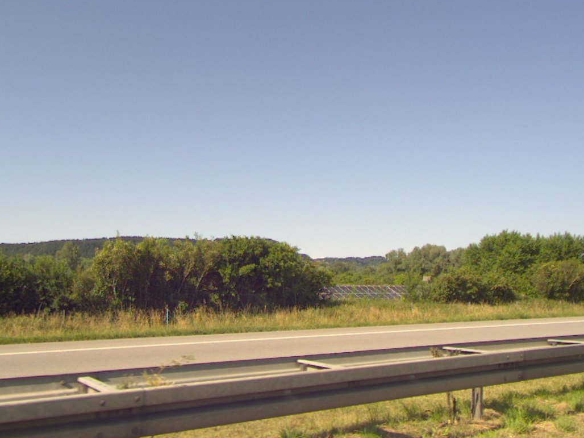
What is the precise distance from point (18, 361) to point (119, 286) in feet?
56.5

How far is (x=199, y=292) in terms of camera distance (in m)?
29.5

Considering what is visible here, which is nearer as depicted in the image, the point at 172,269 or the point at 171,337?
the point at 171,337

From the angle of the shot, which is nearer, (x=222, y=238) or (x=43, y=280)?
(x=43, y=280)

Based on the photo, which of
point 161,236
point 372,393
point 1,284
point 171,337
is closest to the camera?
point 372,393

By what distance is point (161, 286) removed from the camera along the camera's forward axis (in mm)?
27285

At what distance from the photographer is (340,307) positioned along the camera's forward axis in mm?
30800

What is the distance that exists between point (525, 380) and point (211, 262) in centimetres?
2290

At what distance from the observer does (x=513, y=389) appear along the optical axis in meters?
6.99

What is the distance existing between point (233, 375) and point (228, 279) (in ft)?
81.9

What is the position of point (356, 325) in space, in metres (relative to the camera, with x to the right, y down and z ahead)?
(2.04, 3.34, 18.45)

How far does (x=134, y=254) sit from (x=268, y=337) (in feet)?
45.0

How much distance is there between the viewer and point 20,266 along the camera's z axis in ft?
79.4

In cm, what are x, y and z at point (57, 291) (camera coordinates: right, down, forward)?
(-1086, 321, 2460)

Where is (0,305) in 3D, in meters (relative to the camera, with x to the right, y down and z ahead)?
(-12.89, 3.66, 23.08)

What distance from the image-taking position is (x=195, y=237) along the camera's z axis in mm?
31779

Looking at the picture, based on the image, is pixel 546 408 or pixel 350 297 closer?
pixel 546 408

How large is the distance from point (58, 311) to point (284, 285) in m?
12.4

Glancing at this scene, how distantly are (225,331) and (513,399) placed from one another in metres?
10.4

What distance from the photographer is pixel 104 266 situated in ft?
83.2

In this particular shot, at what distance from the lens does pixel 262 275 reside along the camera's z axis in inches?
1210

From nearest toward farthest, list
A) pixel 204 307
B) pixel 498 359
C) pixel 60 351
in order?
1. pixel 498 359
2. pixel 60 351
3. pixel 204 307

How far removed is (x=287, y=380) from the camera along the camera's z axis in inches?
158
